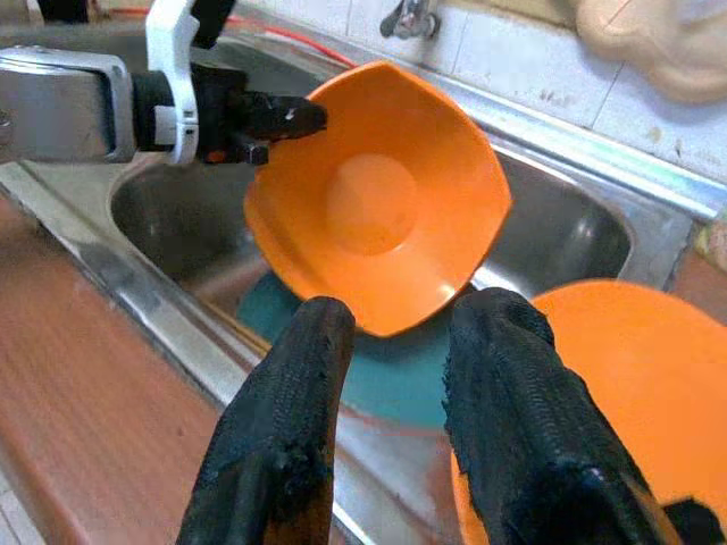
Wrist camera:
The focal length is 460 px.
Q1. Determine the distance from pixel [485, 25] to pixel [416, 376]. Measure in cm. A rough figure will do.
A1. 42 cm

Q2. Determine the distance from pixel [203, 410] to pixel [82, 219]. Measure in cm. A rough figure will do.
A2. 17 cm

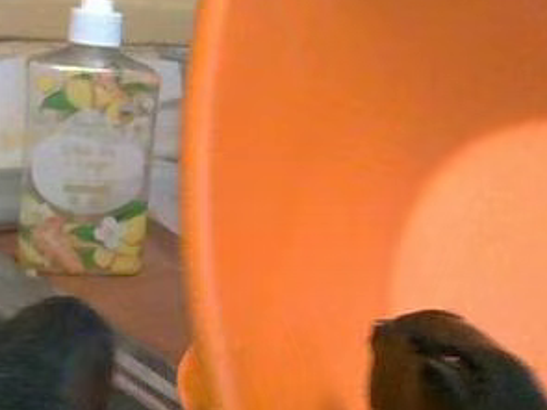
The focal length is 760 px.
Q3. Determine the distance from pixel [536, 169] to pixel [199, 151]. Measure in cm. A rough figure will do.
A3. 9 cm

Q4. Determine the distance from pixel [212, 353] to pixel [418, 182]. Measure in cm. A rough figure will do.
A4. 7 cm

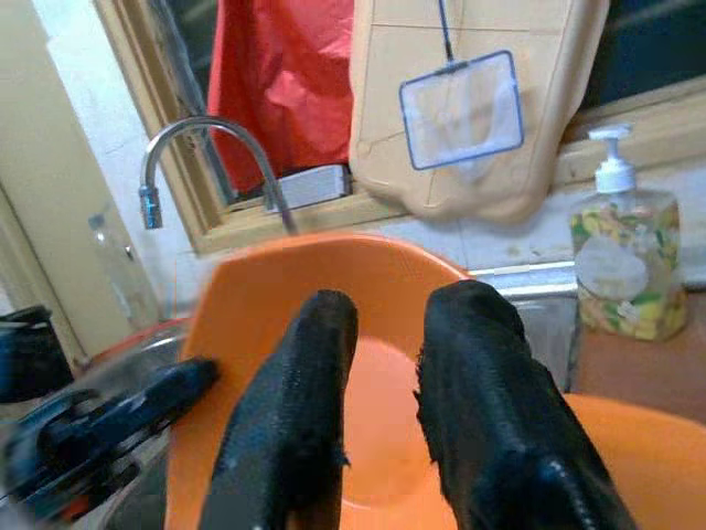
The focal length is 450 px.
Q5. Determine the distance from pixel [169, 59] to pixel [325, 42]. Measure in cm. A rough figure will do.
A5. 35 cm

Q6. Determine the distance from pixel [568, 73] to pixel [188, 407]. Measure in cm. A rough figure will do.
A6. 48 cm

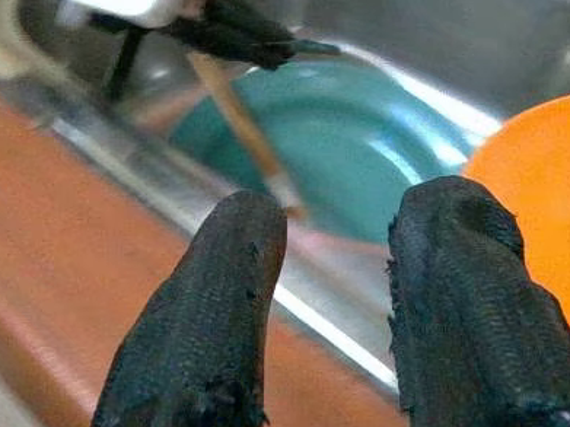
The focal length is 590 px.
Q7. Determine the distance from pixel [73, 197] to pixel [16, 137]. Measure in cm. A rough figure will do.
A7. 5 cm

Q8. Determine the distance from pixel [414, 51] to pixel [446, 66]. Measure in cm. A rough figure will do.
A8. 3 cm

